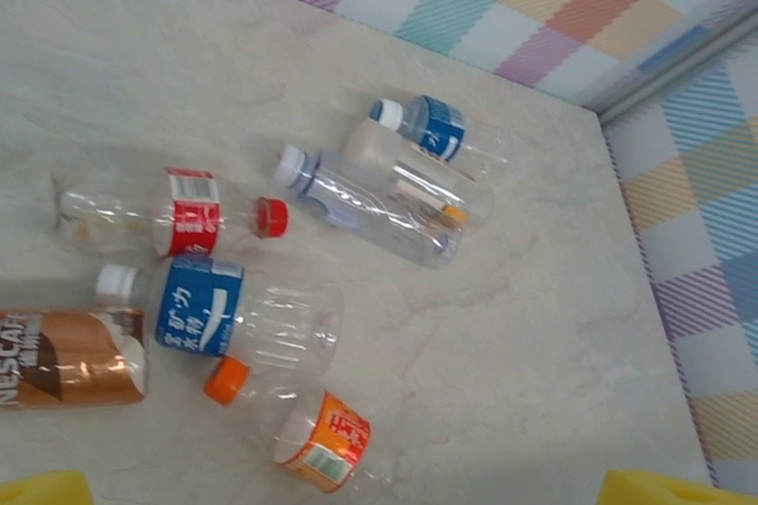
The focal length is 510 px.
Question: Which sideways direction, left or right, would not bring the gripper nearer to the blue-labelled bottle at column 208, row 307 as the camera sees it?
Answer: right

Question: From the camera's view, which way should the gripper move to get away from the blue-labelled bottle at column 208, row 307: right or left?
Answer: right

